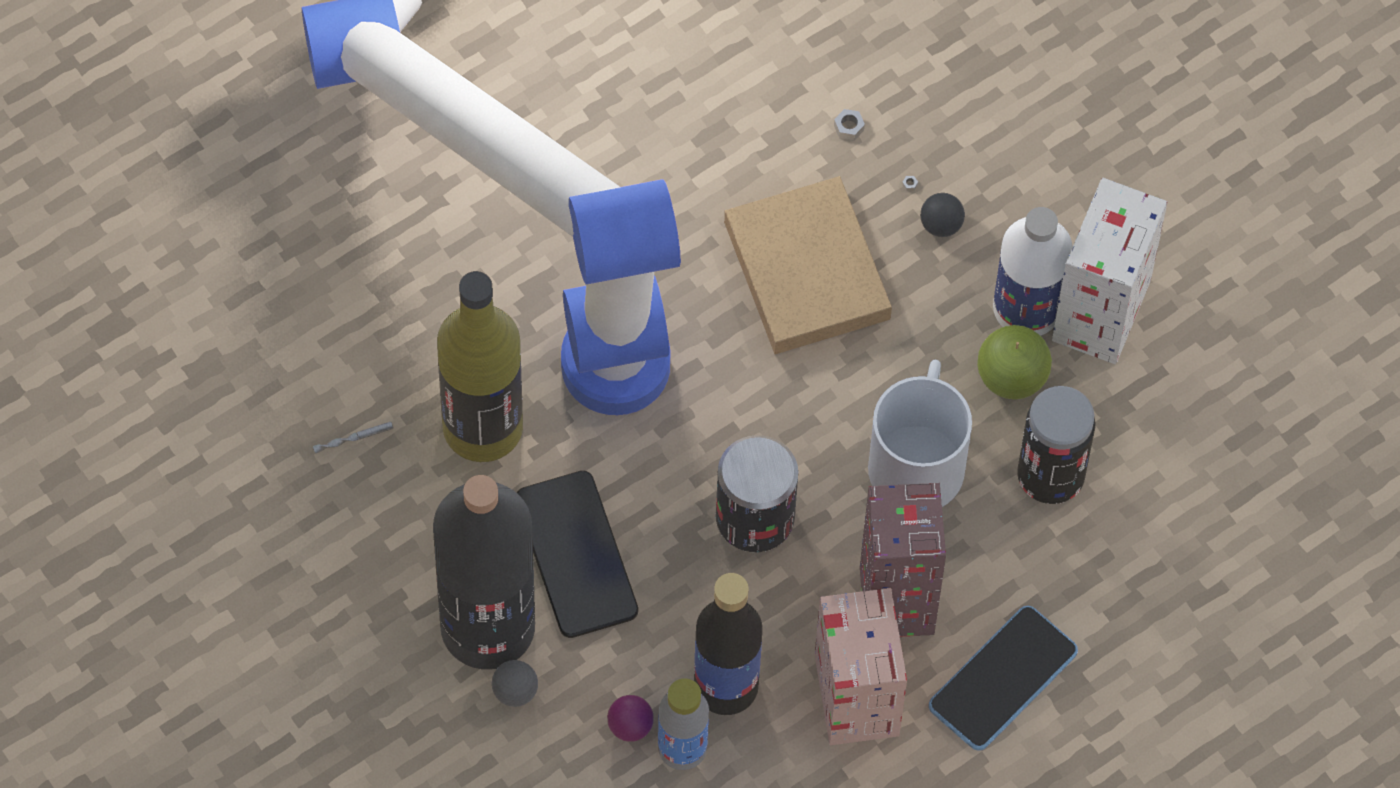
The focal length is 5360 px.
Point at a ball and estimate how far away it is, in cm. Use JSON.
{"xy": [942, 214], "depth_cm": 509.6}
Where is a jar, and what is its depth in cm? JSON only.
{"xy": [1056, 445], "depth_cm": 489.6}
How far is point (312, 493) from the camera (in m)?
5.009
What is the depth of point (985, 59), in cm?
521.3
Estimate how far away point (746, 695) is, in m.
4.894
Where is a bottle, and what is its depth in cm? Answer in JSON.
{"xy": [480, 375], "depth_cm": 485.4}
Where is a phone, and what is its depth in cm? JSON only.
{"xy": [1003, 678], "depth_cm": 493.4}
